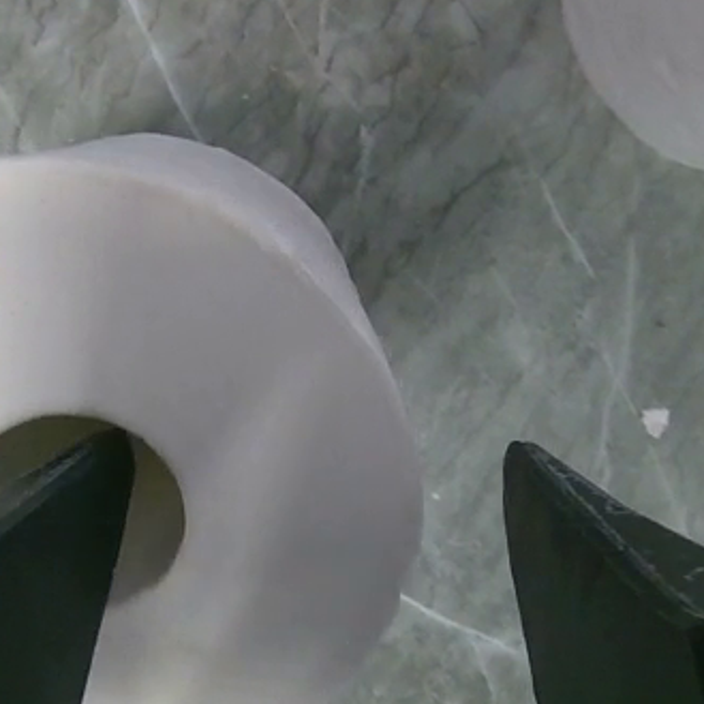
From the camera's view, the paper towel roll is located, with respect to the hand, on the left.
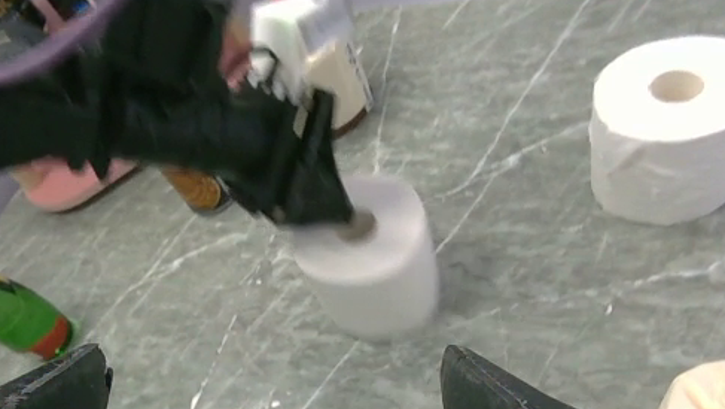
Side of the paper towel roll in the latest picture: right.
